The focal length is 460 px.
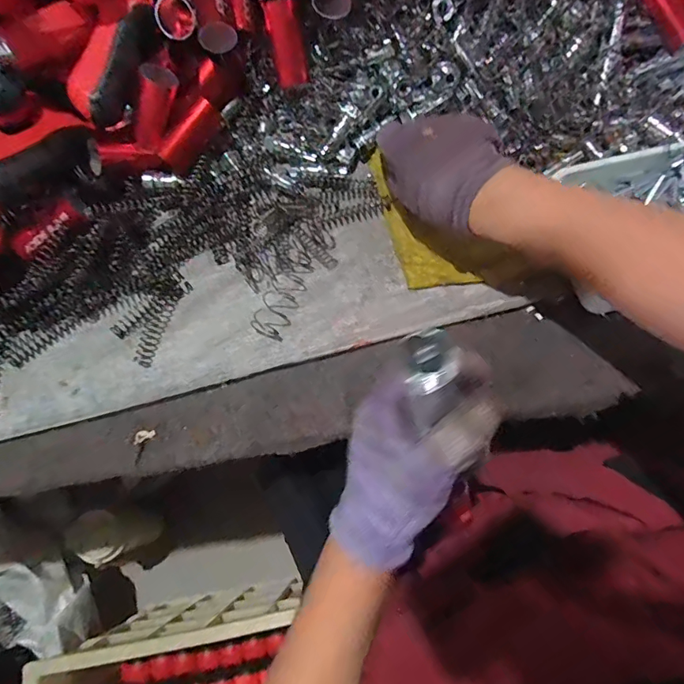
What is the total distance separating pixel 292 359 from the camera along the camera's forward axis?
1.211 feet

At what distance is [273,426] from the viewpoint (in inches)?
14.10

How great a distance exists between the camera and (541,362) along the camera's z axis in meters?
0.368

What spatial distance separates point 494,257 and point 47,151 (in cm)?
37.3

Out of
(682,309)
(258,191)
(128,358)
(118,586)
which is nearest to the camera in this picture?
(682,309)

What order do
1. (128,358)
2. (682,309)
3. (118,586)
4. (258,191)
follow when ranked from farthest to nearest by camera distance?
(118,586), (258,191), (128,358), (682,309)

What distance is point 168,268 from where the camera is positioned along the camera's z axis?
401 mm

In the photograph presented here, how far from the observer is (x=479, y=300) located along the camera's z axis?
14.99 inches

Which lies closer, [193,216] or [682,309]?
[682,309]

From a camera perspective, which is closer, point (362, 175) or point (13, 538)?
point (362, 175)

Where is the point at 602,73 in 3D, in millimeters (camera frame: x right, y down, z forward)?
(234, -242, 411)

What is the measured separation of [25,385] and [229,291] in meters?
0.182

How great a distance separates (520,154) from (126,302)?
1.216 feet

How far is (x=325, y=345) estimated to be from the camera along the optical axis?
0.374 m

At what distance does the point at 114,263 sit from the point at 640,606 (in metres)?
0.417

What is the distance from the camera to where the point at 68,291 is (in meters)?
0.380

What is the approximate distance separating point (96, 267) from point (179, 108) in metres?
0.158

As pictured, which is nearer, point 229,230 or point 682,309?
point 682,309

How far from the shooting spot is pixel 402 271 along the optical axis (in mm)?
396

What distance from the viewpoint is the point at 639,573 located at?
8.73 inches

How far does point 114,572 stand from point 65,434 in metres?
0.595

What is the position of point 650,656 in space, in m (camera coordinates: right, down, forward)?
(0.122, 0.124, 0.178)

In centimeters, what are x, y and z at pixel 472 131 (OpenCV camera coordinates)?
(9.5, -15.3, 33.3)
